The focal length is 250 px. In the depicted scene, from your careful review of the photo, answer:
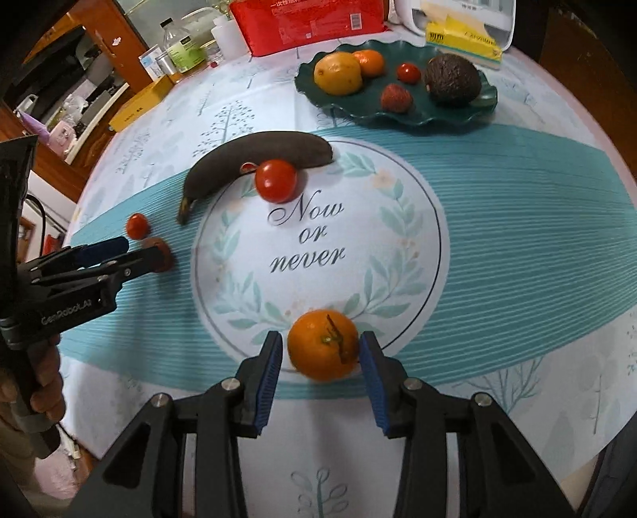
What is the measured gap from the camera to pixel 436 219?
0.517ft

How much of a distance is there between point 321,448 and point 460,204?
0.20 m

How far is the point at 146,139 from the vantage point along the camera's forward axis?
12.25 inches

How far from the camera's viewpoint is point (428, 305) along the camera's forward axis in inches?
5.55

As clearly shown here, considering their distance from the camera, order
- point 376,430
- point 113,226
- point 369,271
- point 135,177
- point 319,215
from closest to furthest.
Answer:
point 376,430, point 369,271, point 319,215, point 113,226, point 135,177

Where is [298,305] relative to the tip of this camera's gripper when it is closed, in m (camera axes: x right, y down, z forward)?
(-0.015, -0.016, 0.028)

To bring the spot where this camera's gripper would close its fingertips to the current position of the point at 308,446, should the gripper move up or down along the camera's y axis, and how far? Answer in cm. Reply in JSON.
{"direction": "down", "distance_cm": 7.3}

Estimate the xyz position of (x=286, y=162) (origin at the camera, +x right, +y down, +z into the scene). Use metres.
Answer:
(-0.026, -0.085, 0.172)

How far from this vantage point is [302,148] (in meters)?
0.17

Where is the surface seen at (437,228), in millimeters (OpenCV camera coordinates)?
(83, -32, 155)

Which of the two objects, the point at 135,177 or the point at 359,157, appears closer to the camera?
the point at 359,157

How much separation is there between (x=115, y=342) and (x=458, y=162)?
37.5 centimetres

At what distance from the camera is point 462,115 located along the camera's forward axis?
17.0 cm

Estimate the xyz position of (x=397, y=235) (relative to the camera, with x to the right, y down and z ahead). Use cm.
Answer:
(5.4, -2.6, 15.9)

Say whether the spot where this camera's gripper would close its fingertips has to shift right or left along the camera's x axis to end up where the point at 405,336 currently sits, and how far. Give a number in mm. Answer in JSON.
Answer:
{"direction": "right", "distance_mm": 51}

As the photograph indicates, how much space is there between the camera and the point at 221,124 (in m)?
0.25

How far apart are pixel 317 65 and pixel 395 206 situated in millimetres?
184

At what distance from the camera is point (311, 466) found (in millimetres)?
121

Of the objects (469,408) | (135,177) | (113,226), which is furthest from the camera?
(135,177)

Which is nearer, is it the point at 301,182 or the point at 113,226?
the point at 301,182

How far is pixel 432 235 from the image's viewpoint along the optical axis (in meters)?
0.15

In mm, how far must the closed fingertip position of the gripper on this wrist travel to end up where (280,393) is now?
50

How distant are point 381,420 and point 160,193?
1.001 feet

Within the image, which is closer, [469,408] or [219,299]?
[469,408]

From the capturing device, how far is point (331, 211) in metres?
0.17

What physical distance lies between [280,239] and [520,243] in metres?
0.19

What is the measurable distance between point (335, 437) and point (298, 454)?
28 mm
